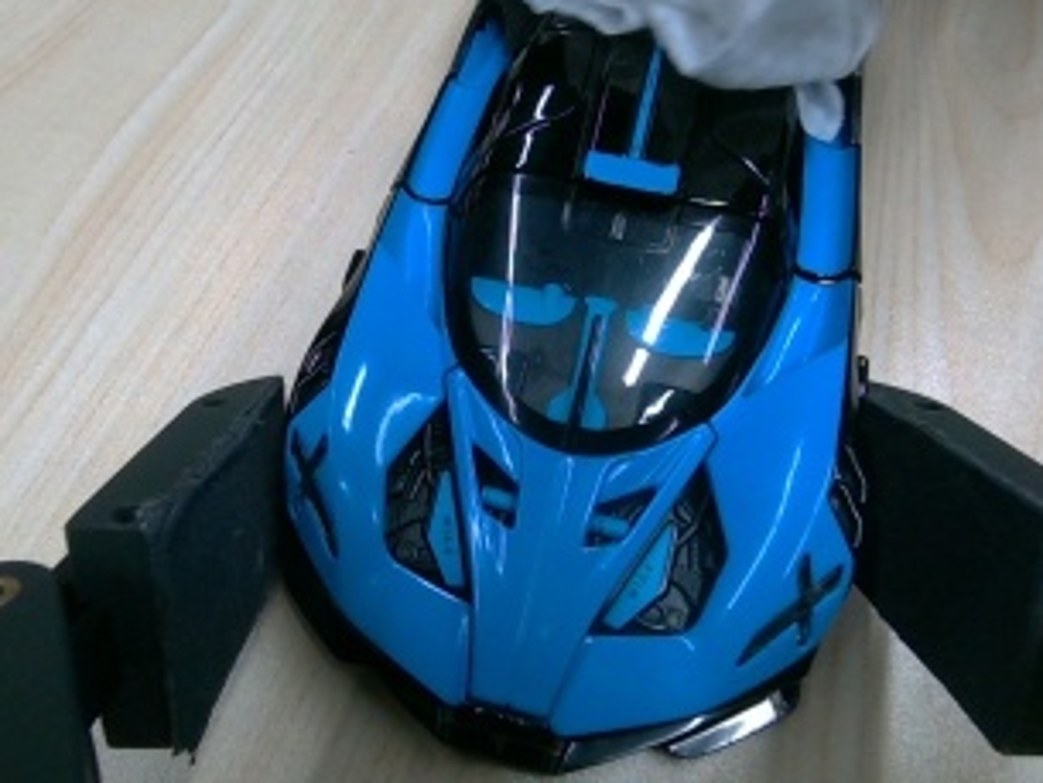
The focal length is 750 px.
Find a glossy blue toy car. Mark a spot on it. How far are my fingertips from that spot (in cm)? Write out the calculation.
Where the fingertips would meet: pixel (555, 422), depth: about 11.4 cm
Glossy blue toy car: pixel (569, 514), depth: about 7.5 cm
Forward = object depth - fingertip depth = 7.5 - 11.4 = -3.9 cm
Right of the fingertips: about -0.2 cm
Down from the fingertips: about 0.7 cm
Straight-line distance = sqrt(forward^2 + right^2 + down^2) = sqrt((-3.9)^2 + (-0.2)^2 + 0.7^2) = 4.0 cm
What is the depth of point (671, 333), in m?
0.082
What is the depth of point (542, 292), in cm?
8.4
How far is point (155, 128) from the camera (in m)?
0.143
